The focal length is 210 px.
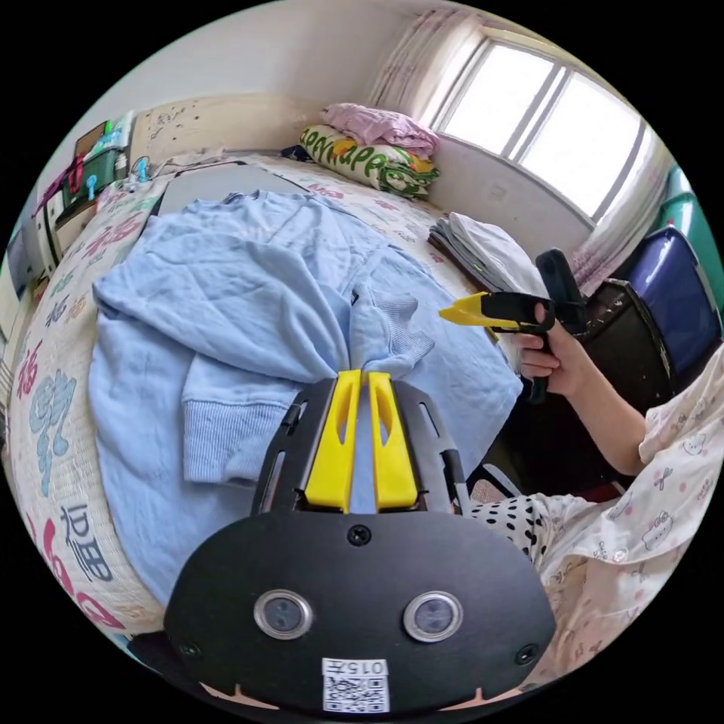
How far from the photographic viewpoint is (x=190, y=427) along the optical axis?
0.556ft

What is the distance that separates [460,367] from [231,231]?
0.61 m

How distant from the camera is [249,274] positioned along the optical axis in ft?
1.08

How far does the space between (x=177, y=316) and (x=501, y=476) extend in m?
1.04

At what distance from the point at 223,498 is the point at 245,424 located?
8.2 centimetres

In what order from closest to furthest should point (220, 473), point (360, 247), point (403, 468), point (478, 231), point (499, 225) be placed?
point (403, 468) < point (220, 473) < point (360, 247) < point (478, 231) < point (499, 225)

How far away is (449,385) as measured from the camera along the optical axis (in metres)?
0.34

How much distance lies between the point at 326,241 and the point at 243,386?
387 mm

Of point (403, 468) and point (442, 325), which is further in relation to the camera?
point (442, 325)

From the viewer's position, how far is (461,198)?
1403 millimetres

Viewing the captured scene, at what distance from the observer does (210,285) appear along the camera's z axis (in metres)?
0.29

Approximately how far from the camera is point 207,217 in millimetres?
403

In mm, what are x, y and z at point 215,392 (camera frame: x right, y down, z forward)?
(-169, 27, 206)

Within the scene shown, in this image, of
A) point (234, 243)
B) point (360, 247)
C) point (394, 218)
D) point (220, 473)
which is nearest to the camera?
point (220, 473)

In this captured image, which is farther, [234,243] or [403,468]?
[234,243]

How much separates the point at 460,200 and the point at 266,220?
6.069ft

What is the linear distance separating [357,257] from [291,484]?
1.620 feet

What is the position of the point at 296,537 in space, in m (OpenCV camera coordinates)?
(-0.018, 0.045, 0.044)

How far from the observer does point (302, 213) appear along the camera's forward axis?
1.701 feet

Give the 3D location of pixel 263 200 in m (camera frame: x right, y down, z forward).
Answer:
(-0.333, -0.557, 0.524)

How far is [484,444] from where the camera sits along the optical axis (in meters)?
0.29

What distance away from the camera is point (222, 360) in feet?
0.76

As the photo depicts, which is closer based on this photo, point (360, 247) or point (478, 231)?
point (360, 247)
